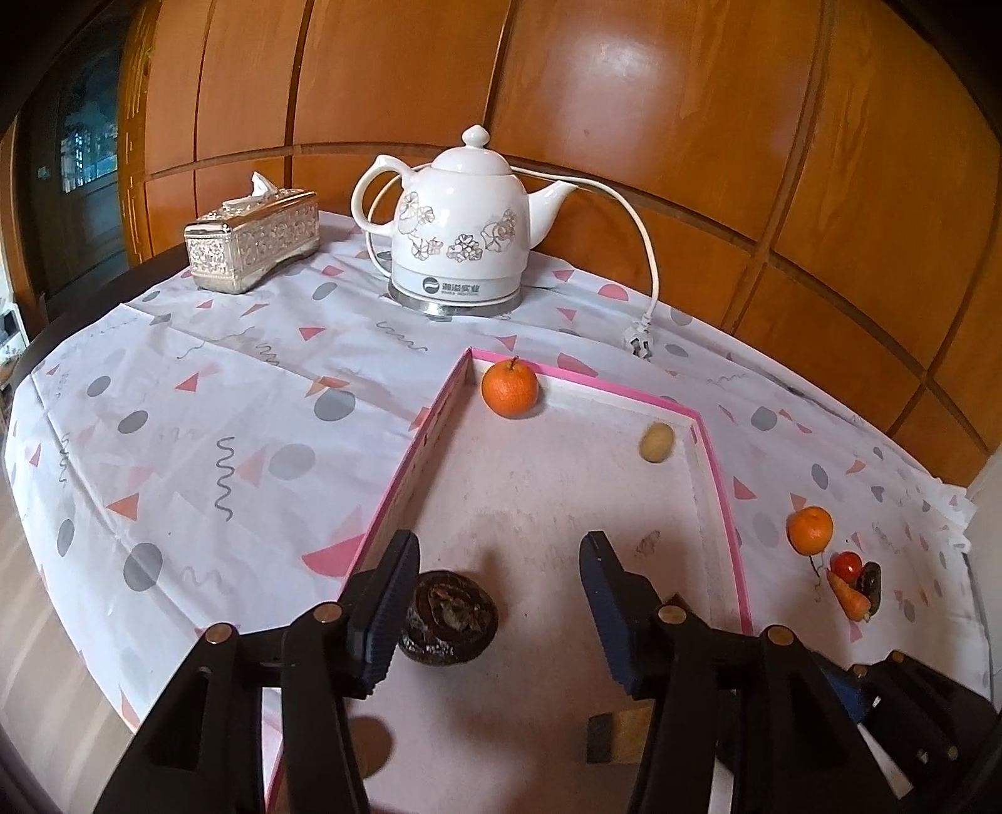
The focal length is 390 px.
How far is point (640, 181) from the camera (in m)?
0.37
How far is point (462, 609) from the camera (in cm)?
14.3
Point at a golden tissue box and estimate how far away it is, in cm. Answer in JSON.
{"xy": [269, 227], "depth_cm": 35.9}
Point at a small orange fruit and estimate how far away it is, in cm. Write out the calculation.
Position in the image: (509, 388)
Endpoints: (482, 396), (537, 380)
Apparent span = √((537 − 482)² + (396 − 380)²) = 57 px
Real span ≈ 3.8 cm
Distance from the camera = focal length × real span ÷ apparent span = 390 × 3.8 ÷ 57 = 26.0 cm
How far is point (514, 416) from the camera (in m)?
0.27
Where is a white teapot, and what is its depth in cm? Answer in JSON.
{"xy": [464, 227], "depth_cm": 31.3}
